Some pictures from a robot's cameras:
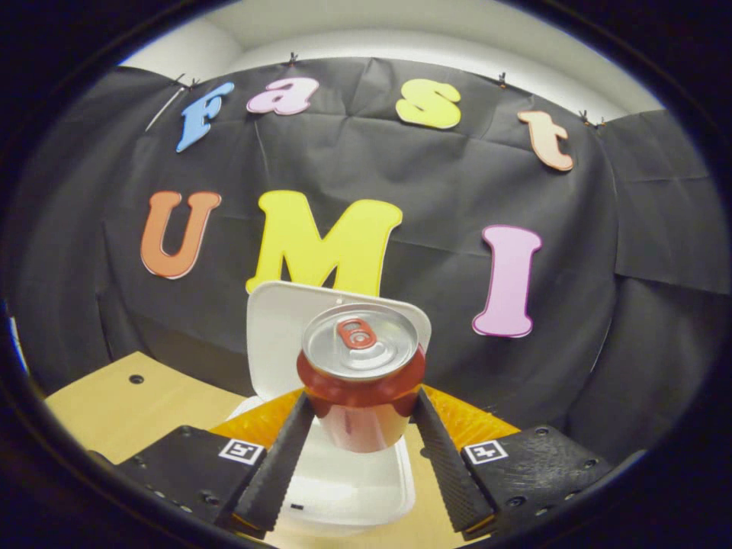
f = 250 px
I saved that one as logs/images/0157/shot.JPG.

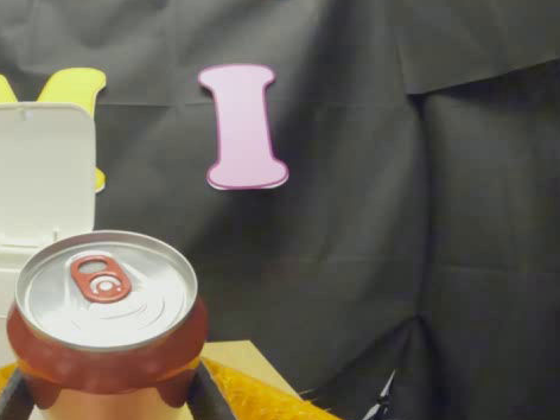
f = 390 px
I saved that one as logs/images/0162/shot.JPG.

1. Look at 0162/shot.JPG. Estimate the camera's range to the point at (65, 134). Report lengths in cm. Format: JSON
{"value_cm": 38.9}
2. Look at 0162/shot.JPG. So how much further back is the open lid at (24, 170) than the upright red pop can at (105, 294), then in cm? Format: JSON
{"value_cm": 28.5}
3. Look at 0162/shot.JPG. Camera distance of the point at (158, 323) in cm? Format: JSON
{"value_cm": 9.5}
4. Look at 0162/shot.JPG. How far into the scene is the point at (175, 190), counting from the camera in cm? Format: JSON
{"value_cm": 72.7}
